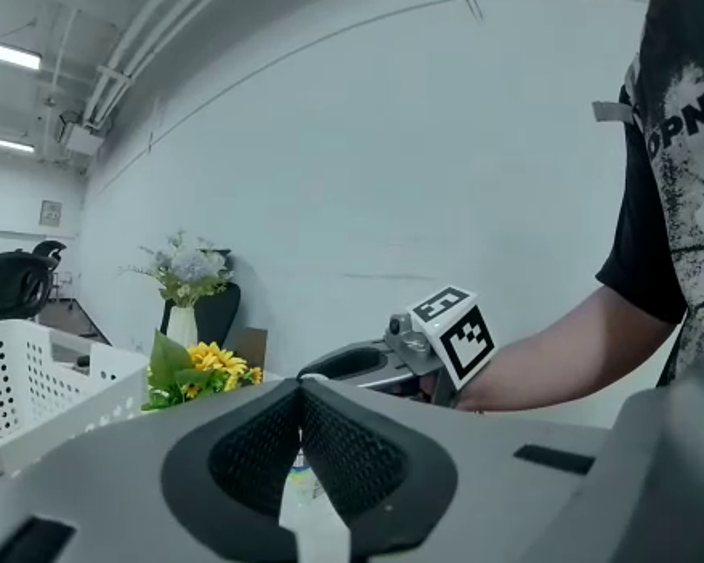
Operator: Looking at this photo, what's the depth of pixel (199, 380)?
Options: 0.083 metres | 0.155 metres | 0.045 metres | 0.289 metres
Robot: 0.289 metres
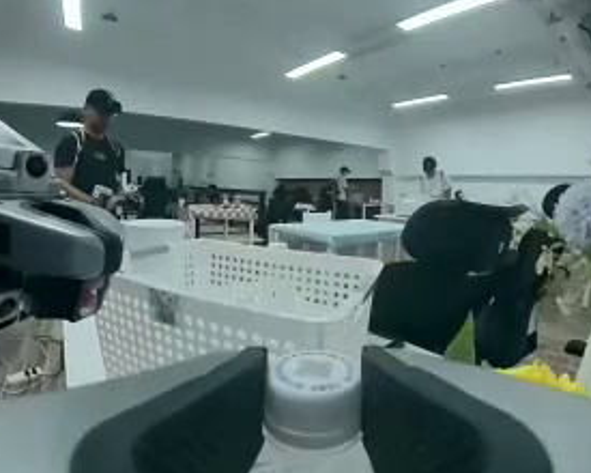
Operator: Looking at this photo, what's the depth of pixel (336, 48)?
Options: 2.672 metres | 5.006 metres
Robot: 5.006 metres
